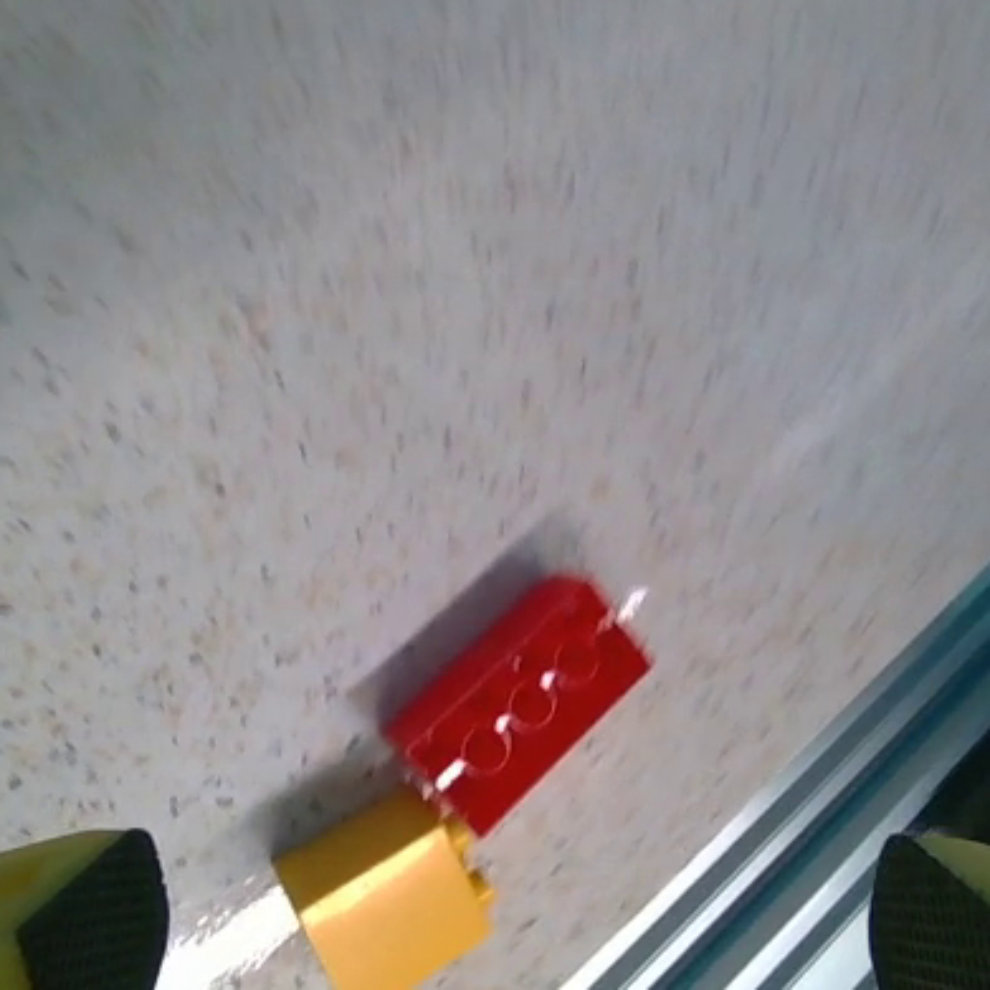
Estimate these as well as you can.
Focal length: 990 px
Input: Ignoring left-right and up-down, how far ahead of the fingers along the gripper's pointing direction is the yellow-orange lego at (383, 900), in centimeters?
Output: 9.2 cm.
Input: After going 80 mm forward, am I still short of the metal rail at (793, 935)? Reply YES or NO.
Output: YES.
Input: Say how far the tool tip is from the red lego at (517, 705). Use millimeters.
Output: 152 mm.
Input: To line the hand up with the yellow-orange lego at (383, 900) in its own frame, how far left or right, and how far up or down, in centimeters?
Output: Left: 3.0 cm and down: 10.5 cm.
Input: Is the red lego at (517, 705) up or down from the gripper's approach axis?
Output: Down.
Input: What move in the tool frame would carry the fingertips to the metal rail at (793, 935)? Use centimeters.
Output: Right: 8.8 cm, down: 18.6 cm and forward: 15.3 cm.
